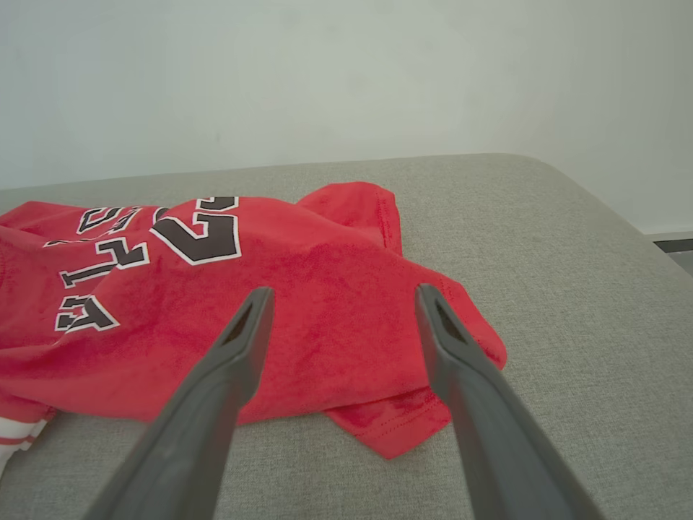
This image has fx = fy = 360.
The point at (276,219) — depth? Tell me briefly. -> About 25.9 centimetres from the camera.
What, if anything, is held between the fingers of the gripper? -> The gripper does not appear to be holding anything, as its fingers are open.
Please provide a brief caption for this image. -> Red lettered garment before an open gripper
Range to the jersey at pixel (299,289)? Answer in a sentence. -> I'd estimate 22.9 centimetres.
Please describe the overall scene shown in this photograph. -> A red garment with dark, white-outlined lettering lies loosely spread on a grey, textured surface. A plain, pale wall stands behind it. Two dark gripper fingers extend into the view from the bottom edge.
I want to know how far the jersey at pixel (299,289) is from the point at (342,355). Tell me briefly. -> Approximately 5.2 centimetres.
